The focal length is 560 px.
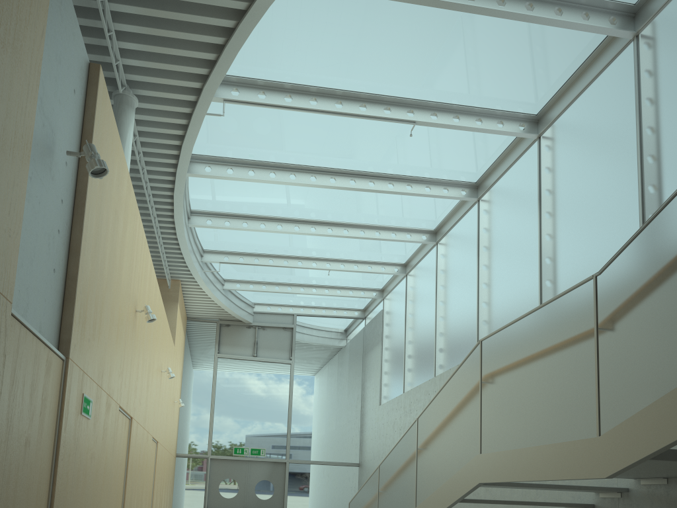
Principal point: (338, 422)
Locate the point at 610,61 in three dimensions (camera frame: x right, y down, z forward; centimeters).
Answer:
(286, -380, 591)

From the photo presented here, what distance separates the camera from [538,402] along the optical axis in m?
3.98

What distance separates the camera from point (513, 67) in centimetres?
626

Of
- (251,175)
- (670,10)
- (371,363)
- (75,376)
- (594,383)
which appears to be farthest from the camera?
(371,363)

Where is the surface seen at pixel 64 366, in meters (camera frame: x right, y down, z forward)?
(-1.73, -0.35, 3.55)

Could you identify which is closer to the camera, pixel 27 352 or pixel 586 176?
pixel 27 352

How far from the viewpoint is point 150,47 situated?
519 centimetres

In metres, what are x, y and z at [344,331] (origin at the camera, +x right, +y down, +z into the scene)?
(0.15, -2.49, 15.32)

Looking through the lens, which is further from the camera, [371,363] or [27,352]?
[371,363]

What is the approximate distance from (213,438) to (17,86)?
12.1 m

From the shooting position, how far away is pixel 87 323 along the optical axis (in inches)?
157

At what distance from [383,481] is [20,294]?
17.5 feet

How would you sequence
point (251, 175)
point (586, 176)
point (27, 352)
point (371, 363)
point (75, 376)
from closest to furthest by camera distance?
point (27, 352) → point (75, 376) → point (586, 176) → point (251, 175) → point (371, 363)

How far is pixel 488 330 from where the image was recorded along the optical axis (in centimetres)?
823

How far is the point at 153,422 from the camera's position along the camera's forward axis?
8.44 m

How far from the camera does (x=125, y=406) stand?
5.88 metres

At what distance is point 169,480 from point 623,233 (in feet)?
32.7

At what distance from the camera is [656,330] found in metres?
2.94

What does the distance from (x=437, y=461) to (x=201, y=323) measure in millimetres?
10329

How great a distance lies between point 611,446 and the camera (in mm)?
3188

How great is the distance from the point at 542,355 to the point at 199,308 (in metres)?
11.0

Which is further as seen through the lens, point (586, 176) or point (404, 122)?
point (404, 122)

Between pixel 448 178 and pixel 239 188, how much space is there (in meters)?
3.24
